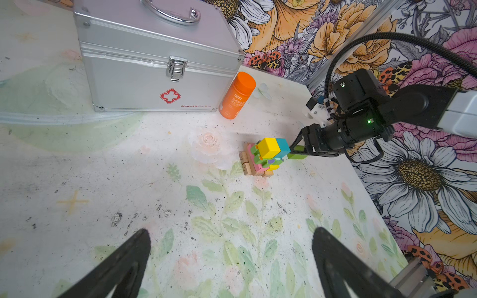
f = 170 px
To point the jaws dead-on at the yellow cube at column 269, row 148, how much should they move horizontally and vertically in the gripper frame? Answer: Aligning the claw with the yellow cube at column 269, row 148 in the tool frame takes 0.08 m right and 0.07 m down.
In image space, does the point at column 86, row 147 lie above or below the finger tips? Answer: The point at column 86, row 147 appears above the finger tips in the shot.
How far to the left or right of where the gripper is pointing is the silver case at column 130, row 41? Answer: The left-right offset of the silver case with respect to the end effector is 0.14 m left.
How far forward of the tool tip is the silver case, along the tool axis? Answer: The fingertips would draw even with the silver case after a forward move of 0.21 m.
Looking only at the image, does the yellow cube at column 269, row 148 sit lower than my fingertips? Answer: No.
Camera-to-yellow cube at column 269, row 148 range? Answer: The yellow cube at column 269, row 148 has a depth from the camera of 0.33 m.
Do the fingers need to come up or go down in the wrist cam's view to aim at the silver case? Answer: In image space, the end effector points at the silver case after moving up.
